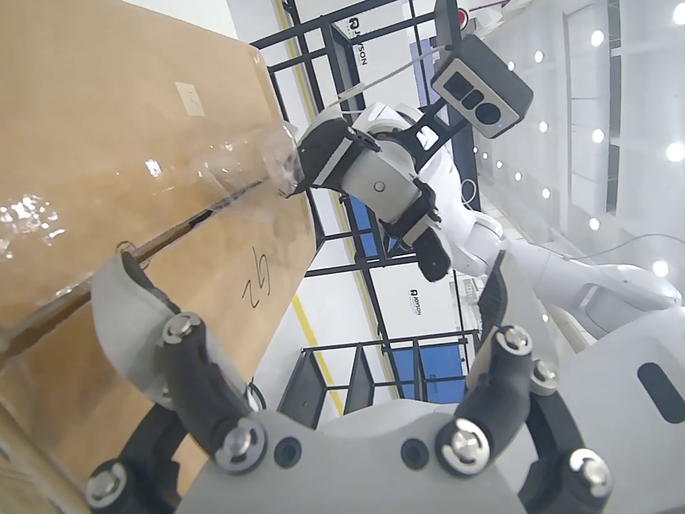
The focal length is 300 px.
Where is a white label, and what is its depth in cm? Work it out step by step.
Pixel: (193, 107)
Edges: (184, 83), (197, 116)
Size in pixels = √((197 - 184)² + (116 - 83)²) = 35 px
Physical size ≈ 2.2 cm
Depth = focal length × physical size / size in pixels = 300 × 2.2 / 35 = 18.9 cm
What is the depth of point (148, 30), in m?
0.159
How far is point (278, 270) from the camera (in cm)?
27.3
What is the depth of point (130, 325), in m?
0.079
